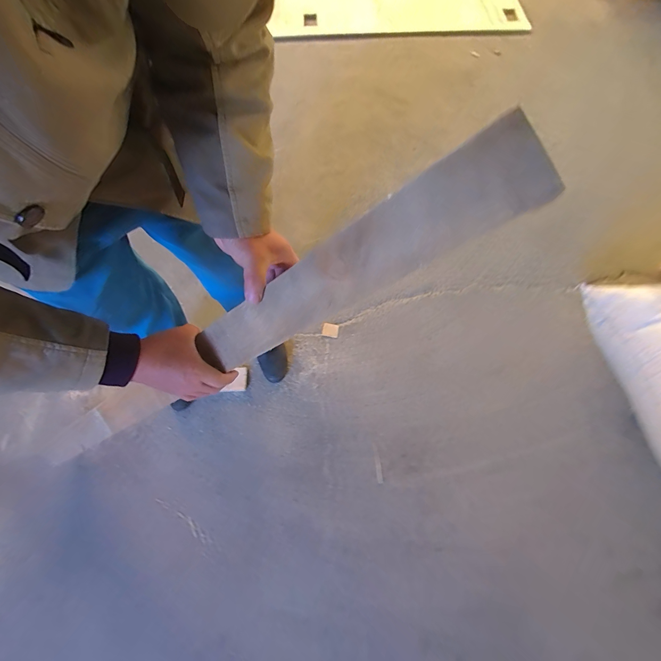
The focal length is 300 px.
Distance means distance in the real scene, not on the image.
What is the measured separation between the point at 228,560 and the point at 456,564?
66.1cm

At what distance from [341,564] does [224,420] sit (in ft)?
1.84

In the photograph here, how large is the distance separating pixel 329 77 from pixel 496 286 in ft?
4.97

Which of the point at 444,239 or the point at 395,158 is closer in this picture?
the point at 444,239

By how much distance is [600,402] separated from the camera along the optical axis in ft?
3.44

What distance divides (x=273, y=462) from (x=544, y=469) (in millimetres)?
887

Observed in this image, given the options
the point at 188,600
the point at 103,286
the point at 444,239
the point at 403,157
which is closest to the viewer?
the point at 444,239

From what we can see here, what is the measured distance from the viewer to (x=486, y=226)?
0.874 feet

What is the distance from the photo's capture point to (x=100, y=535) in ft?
3.00

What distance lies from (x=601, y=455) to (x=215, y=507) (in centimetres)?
125.0

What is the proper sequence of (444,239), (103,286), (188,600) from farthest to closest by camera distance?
(188,600) > (103,286) > (444,239)

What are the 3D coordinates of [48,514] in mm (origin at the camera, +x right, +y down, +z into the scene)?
(-876, 573, 941)

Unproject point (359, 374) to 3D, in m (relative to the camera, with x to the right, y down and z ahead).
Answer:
(0.103, 0.156, 1.078)

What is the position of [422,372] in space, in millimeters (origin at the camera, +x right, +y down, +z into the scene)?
(329, 152, 1084)

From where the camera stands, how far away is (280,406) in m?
1.04

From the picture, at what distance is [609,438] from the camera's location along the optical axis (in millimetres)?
1004

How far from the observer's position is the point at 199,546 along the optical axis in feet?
2.92

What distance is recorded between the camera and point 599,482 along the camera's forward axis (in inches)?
37.90

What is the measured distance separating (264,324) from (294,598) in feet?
2.91

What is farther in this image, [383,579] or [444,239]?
[383,579]

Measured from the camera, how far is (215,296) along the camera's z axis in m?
0.87

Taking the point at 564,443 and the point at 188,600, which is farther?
the point at 564,443

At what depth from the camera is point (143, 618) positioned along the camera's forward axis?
829 mm
